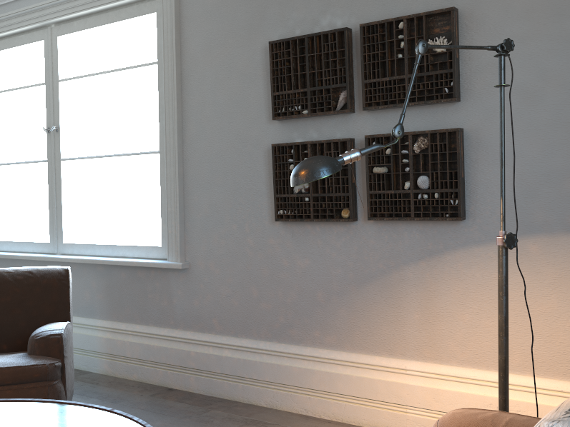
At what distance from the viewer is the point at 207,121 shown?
372cm

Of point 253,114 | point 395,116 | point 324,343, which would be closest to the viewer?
point 395,116

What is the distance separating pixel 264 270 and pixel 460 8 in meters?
1.67

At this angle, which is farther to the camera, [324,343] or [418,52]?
[324,343]

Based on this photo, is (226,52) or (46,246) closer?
(226,52)

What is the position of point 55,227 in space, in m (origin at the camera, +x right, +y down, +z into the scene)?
(-1.65, 0.10, 4.57)

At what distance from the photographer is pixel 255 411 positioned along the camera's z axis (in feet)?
11.2

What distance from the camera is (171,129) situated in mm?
3851

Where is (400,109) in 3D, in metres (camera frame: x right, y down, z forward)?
(0.55, -0.50, 3.05)

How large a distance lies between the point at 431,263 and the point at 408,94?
1.26 meters

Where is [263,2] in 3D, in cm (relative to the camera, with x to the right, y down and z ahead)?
(-12, -115, 348)

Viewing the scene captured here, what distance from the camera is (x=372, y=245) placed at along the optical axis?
315 centimetres

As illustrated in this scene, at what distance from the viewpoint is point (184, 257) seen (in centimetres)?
384

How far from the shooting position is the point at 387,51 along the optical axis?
3.01 m

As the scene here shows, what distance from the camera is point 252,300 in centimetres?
357

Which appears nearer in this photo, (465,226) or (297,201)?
(465,226)

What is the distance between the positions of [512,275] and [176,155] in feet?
6.70

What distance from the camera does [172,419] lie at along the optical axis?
3.31 m

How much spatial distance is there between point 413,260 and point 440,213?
0.28 meters

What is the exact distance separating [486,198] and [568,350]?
0.73 m

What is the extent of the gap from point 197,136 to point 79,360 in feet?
5.95

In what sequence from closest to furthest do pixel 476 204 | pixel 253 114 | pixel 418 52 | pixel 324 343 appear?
pixel 418 52
pixel 476 204
pixel 324 343
pixel 253 114

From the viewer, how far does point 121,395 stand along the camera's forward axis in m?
3.73
